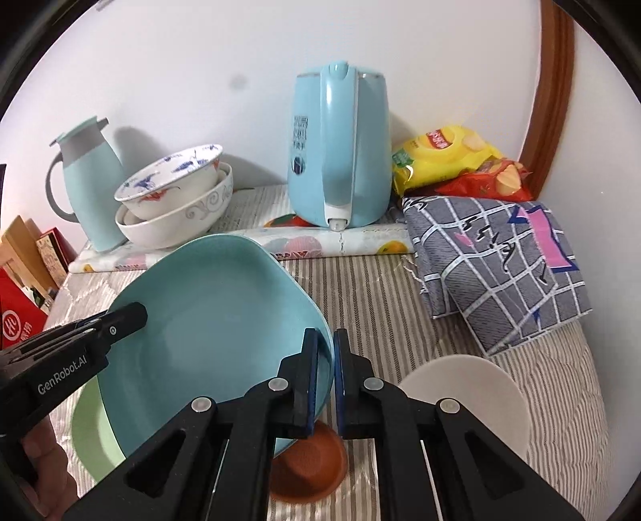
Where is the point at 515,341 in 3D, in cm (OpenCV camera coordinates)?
(21.0, 7.6, 20.7)

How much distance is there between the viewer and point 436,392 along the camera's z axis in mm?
156

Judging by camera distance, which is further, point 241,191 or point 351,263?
point 241,191

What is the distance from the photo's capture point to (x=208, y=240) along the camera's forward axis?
0.15 metres

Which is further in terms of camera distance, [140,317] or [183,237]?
[183,237]

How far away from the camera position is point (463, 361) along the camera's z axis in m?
0.15

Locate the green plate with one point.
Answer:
(90,432)

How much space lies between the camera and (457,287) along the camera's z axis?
203 mm

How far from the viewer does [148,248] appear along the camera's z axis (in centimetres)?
27.9

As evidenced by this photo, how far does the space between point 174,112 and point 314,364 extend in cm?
45.1

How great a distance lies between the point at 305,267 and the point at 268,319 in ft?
0.49

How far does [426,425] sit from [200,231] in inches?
12.51

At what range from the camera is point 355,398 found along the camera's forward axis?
0.242 feet

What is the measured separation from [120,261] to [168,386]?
26.7cm

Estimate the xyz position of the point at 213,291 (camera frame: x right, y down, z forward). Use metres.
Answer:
(-0.078, 0.012, 0.159)

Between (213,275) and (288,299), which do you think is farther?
(213,275)

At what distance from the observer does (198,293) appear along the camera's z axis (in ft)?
0.52

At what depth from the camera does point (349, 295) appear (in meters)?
0.26

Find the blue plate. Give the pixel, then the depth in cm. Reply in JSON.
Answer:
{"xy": [208, 321], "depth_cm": 15.2}
